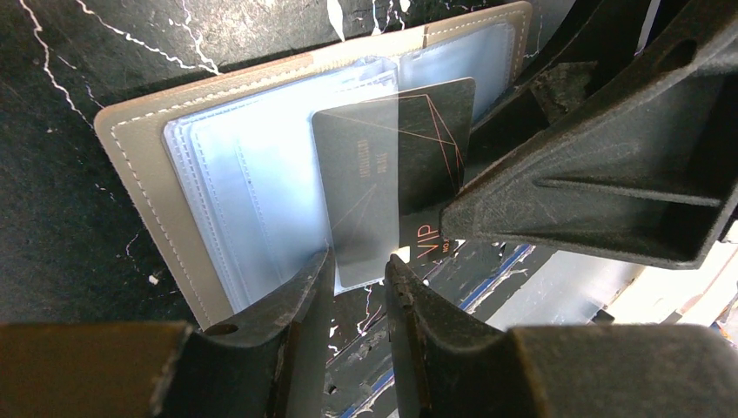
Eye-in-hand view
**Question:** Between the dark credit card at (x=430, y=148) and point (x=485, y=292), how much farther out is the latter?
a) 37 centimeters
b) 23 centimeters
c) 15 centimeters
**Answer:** c

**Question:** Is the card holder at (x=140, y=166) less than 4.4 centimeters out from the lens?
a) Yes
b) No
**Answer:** b

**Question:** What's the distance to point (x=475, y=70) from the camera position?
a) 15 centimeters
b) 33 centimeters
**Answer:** a

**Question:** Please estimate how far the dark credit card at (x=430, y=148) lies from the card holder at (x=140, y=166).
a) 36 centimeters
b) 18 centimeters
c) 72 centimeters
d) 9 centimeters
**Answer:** d

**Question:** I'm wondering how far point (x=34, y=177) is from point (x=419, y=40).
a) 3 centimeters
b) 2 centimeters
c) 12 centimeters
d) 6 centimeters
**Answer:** c

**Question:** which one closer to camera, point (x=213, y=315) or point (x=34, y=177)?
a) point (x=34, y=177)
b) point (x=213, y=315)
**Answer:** a

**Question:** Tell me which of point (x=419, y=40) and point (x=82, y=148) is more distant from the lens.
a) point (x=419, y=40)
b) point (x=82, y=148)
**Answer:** a

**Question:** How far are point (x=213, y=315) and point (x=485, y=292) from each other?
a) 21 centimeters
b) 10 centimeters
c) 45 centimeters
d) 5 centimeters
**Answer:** a

